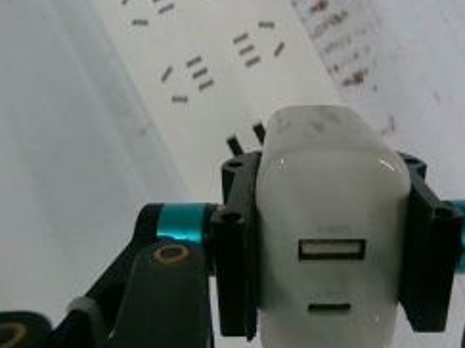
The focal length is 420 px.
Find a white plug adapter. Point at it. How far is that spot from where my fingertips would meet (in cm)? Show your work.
Where the fingertips would meet: at (311, 211), depth ≈ 11.2 cm
White plug adapter: at (333, 184), depth ≈ 8.6 cm
Forward = object depth − fingertip depth = 8.6 − 11.2 = -2.6 cm
Right of the fingertips ≈ 0.3 cm
Down from the fingertips ≈ -0.7 cm
Straight-line distance = √(forward² + right² + down²) = √((-2.6)² + 0.3² + (-0.7)²) = 2.7 cm
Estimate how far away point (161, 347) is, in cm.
5.3
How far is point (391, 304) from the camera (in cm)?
9.5
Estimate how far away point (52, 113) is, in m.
0.223
